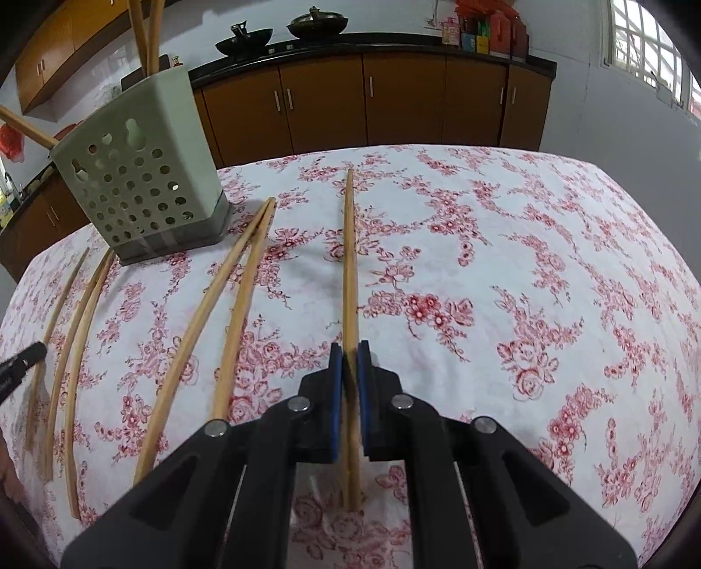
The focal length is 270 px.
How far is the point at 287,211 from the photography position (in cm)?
21.3

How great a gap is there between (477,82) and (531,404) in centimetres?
150.1

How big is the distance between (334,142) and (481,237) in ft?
4.05

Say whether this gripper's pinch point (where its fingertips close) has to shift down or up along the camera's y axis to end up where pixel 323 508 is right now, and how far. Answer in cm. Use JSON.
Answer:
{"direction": "down", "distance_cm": 5.6}

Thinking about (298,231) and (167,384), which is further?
(298,231)

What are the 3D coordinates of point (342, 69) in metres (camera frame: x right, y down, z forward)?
(-0.029, -0.959, 0.909)

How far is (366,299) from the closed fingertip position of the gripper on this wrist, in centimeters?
3.7

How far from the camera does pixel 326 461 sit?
0.218ft

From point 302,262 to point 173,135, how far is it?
124mm

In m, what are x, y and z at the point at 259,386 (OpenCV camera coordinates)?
(-0.045, 0.050, 0.121)

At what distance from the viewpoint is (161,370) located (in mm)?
126

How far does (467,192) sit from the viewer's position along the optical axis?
0.722ft

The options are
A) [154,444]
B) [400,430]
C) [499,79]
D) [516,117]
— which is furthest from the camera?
[516,117]

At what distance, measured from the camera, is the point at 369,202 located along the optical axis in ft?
0.70

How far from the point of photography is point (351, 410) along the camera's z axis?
0.11 metres

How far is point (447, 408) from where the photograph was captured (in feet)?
0.35

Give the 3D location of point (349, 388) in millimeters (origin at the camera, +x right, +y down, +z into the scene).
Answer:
(0, 46, 115)

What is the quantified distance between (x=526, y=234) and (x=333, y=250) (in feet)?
0.50

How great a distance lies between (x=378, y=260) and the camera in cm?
17.0

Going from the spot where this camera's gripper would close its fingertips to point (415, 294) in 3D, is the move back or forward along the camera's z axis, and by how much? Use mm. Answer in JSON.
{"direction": "forward", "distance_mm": 21}

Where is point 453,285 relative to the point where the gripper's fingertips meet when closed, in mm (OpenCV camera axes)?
(61, -37, 24)

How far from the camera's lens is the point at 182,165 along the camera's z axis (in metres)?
0.14

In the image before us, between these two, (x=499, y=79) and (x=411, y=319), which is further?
(x=499, y=79)

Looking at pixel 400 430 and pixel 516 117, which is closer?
pixel 400 430

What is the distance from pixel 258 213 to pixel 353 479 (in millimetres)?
199

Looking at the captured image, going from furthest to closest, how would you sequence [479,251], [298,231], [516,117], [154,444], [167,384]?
[516,117] → [298,231] → [479,251] → [167,384] → [154,444]

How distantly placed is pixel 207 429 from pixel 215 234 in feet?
0.55
